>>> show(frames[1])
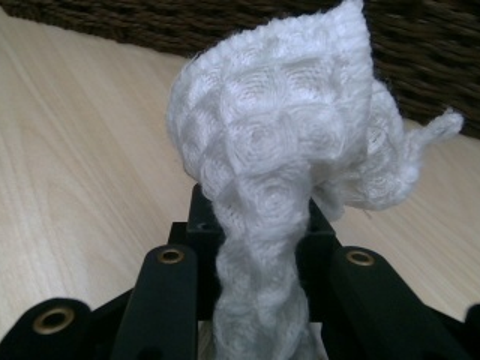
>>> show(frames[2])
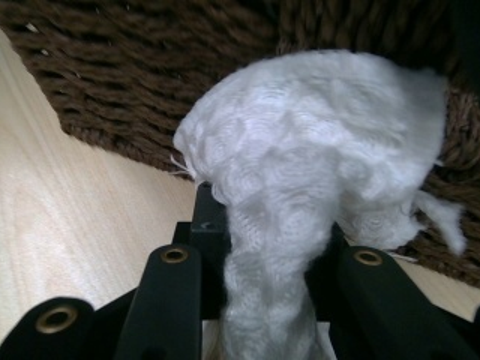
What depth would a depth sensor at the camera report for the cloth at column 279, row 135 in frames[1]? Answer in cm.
6.9
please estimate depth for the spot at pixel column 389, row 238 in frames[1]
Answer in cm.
16.6
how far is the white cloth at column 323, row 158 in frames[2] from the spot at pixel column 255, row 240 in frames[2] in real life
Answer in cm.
2.3
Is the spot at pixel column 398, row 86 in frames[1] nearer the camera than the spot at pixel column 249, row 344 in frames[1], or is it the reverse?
spot at pixel column 249, row 344 in frames[1]
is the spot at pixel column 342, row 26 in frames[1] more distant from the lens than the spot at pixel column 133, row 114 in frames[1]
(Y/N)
N
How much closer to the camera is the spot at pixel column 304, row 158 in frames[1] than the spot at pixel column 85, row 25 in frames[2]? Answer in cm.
2.2
